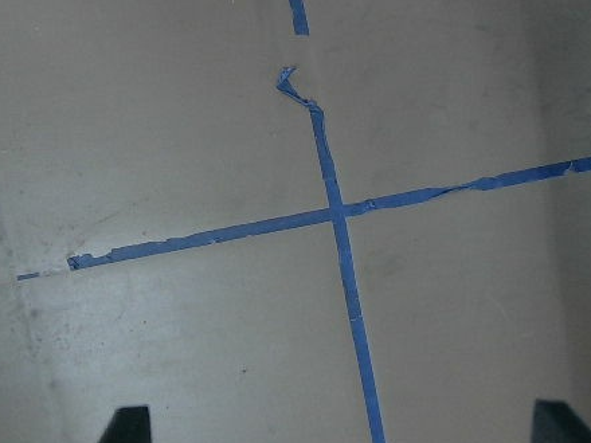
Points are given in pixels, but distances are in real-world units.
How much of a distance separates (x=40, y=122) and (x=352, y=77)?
0.23 meters

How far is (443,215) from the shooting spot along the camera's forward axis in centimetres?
47.3

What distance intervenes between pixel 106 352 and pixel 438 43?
1.138 feet

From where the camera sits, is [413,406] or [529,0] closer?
[529,0]

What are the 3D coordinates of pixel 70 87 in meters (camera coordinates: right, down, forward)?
(-0.167, -0.099, 0.456)

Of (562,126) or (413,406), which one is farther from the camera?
(413,406)

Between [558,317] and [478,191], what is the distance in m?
0.12

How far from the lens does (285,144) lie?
464 millimetres

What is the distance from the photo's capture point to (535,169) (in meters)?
0.47

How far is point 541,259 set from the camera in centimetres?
47.9

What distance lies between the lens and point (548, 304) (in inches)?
19.12

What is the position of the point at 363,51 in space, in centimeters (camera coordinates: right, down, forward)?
(5.0, -12.5, 45.2)

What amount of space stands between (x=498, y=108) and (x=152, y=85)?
0.848ft

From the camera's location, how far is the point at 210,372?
495mm

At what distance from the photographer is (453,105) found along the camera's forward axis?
45.9 cm

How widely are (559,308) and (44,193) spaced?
40.5 cm

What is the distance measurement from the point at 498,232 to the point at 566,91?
11.6 centimetres

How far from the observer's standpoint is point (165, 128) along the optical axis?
46.2 cm

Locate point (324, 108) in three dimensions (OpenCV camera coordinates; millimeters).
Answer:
(22, -85, 459)

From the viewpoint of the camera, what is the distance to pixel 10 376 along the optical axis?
496 millimetres

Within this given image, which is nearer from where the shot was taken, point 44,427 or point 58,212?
point 58,212
